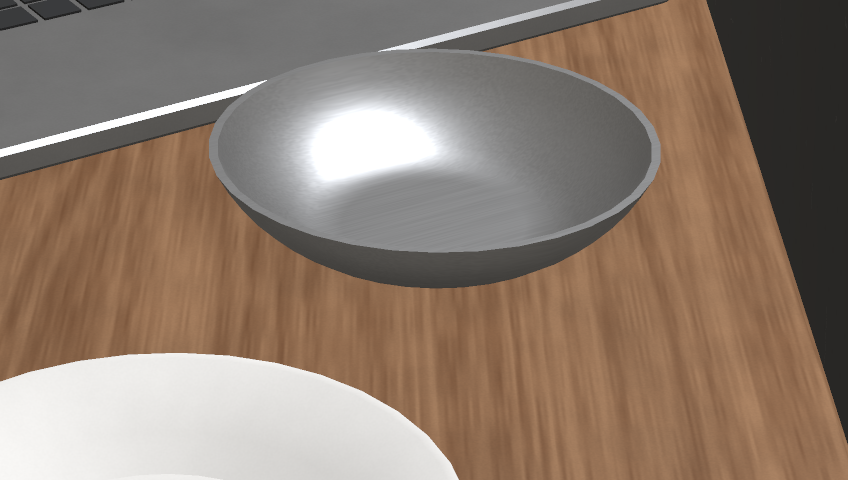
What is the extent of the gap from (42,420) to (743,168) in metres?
0.296

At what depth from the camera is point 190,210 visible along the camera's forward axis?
0.807 meters

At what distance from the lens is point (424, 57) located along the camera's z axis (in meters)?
0.841

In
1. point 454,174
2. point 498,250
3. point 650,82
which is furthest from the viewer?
point 650,82

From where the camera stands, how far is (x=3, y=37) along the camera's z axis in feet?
2.967

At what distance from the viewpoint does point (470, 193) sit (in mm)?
812

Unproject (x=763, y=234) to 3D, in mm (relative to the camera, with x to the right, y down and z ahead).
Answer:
(116, -2, 797)

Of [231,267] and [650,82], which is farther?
[650,82]

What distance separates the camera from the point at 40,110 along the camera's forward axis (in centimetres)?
84.8

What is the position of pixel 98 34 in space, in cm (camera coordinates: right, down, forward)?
(-12.7, -8.0, 90.8)

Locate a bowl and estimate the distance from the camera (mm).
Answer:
[434, 164], 829 mm

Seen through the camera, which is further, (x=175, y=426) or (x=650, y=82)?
(x=650, y=82)

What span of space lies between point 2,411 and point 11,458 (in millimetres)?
16

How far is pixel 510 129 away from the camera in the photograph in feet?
2.729

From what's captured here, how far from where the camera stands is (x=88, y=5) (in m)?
0.930

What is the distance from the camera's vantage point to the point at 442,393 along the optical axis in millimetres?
707

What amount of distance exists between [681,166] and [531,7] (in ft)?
0.415

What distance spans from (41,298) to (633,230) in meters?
0.202
